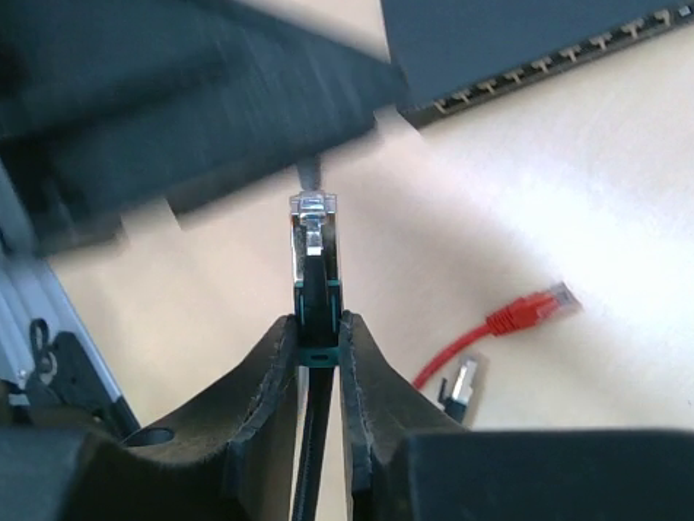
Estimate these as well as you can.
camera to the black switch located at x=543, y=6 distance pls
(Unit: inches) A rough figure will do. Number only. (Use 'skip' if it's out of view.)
11

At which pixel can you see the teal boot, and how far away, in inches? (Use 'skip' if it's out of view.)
x=318, y=356, 6 inches

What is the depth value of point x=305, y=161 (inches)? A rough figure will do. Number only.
5

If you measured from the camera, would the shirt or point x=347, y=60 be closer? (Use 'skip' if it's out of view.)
skip

